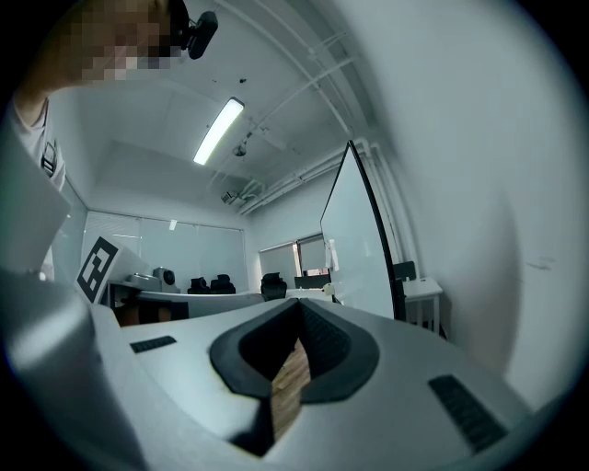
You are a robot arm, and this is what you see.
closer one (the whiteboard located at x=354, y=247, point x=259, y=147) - The whiteboard located at x=354, y=247
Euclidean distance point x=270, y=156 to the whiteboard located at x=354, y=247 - 8 feet
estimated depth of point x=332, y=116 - 6 feet
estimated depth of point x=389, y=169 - 5 feet
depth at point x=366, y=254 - 2 feet
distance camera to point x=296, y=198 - 9 feet
